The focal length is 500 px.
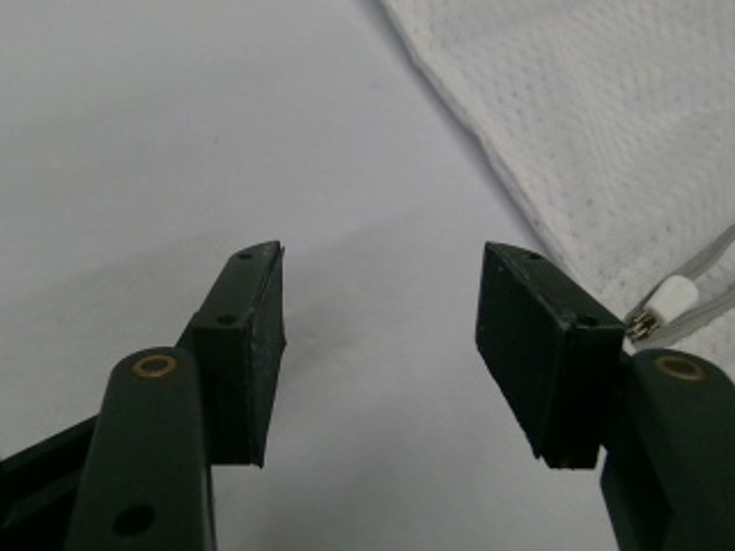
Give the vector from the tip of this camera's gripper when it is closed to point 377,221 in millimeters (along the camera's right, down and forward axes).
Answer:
(1, -24, 36)

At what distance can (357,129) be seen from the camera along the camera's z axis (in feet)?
0.52

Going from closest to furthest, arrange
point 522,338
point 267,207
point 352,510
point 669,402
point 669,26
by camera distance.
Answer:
point 669,402, point 522,338, point 352,510, point 267,207, point 669,26

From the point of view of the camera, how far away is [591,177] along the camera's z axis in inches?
6.81

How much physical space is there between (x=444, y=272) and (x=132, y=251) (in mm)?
88

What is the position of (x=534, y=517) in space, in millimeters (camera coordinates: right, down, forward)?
(43, 63, 131)

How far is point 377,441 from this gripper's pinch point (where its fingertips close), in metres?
0.04

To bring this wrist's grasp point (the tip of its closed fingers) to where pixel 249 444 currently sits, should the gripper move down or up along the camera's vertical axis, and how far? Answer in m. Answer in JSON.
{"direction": "down", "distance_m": 0.018}

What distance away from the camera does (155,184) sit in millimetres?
135

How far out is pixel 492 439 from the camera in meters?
0.14

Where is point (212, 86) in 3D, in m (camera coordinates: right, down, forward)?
(-0.048, -0.059, 0.151)

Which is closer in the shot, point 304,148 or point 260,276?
point 260,276

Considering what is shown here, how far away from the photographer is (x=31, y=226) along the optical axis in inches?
4.83

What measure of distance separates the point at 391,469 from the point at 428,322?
41mm

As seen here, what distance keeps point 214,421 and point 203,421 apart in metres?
0.01

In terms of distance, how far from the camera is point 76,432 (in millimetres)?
67

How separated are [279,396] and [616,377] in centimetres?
7.8

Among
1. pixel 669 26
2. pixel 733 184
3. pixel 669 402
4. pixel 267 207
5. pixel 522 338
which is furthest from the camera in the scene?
pixel 669 26

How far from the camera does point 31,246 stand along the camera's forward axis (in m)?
0.12

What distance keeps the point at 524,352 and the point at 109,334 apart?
9.6 centimetres

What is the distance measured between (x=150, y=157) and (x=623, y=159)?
0.514 ft

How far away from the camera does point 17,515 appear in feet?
0.19

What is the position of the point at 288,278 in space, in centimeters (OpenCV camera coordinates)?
(-2.2, 0.1, 13.6)

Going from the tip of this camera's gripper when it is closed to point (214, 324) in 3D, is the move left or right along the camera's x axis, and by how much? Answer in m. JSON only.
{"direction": "left", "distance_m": 0.024}

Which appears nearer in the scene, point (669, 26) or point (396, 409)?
point (396, 409)

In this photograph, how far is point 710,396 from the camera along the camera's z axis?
0.07 meters

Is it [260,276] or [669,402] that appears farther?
[260,276]
